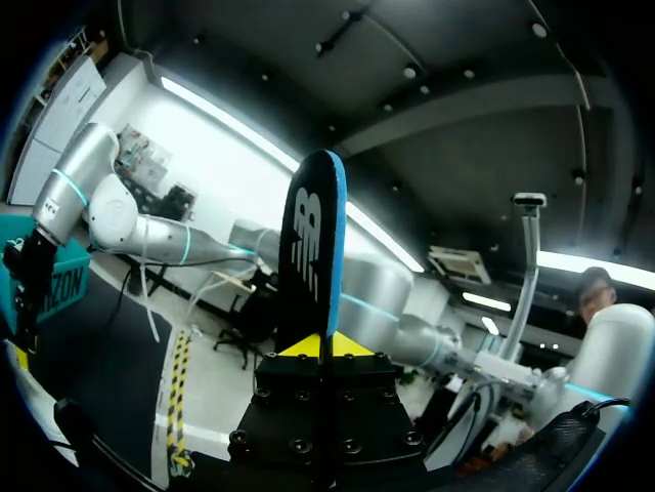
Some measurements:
**Question:** Tell me how far it is between the insole at [312, 246] and the spot at pixel [408, 91]. Tell me briefly.
**Answer:** Looks like 2.36 metres.

**Question:** How far would I have to move to get from the spot at pixel [347, 74] to the spot at pixel [186, 215] in a straight line? Tell me briefly.
**Answer:** About 2.57 metres.

**Question:** distance from camera to the insole at [312, 246]? Tell me briefly.
**Answer:** About 0.14 metres.

**Question:** Based on this photo, what's the distance between the spot at pixel [338, 125] and the spot at pixel [197, 175]? Tell me briefly.
**Answer:** 2.11 metres

